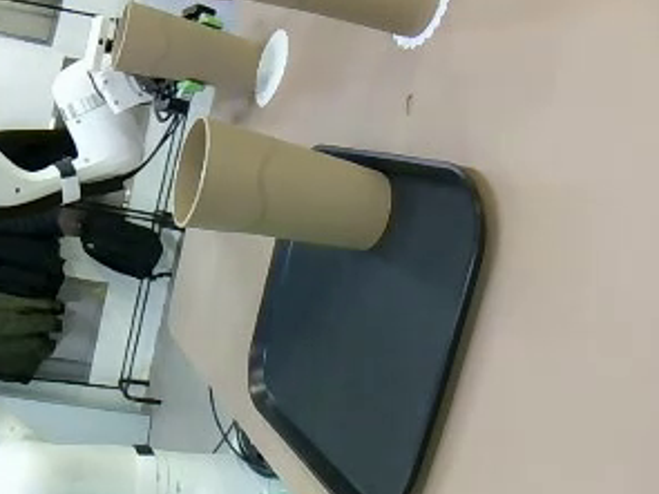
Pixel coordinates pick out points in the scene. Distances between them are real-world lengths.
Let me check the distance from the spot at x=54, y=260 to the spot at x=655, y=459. about 396.3 cm
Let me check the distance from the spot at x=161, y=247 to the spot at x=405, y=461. about 393.8 cm
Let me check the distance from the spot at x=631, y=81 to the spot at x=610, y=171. about 5.2 cm
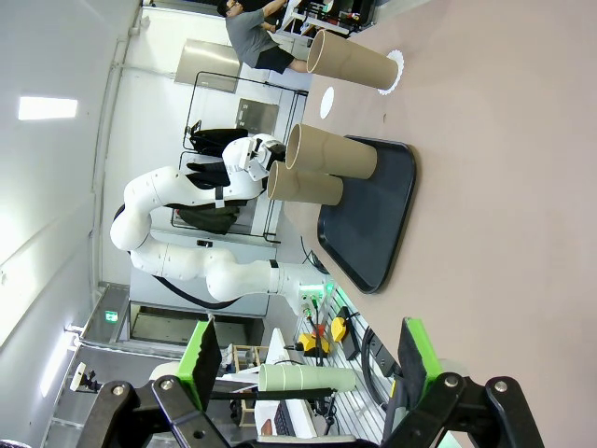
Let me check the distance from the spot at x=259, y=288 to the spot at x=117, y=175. about 369.4 cm
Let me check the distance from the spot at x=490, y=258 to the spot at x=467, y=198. about 8.6 cm
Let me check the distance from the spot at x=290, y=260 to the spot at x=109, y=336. about 261.7 cm
